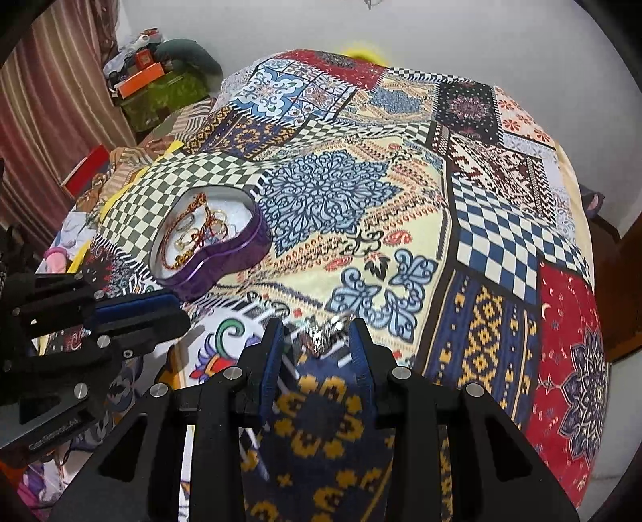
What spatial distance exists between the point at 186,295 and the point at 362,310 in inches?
5.24

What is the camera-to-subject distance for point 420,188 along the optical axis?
172mm

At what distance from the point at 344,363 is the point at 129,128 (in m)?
1.950

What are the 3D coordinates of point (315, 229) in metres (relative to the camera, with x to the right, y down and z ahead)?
(0.002, -0.028, 0.190)

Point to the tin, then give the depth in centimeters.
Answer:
(225, 269), 18.2 centimeters

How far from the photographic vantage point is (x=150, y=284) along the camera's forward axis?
0.653 feet

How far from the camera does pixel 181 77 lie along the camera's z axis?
3.384 ft

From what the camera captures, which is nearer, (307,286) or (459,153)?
(307,286)

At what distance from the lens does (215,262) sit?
0.173 metres

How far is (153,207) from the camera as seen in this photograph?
0.833 feet

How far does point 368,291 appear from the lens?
0.134 metres

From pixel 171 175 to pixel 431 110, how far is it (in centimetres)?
50.6

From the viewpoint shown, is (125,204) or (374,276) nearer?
(374,276)

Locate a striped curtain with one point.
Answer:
(52,100)

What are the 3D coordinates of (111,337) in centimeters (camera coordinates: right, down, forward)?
(-9.4, 3.3, 8.4)

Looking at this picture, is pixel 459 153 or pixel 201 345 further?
pixel 459 153

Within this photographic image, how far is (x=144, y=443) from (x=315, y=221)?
0.589ft

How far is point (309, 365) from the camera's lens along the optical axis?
4.60 inches

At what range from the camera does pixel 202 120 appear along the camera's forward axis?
766 mm

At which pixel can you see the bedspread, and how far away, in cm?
(401, 201), 16.8 cm
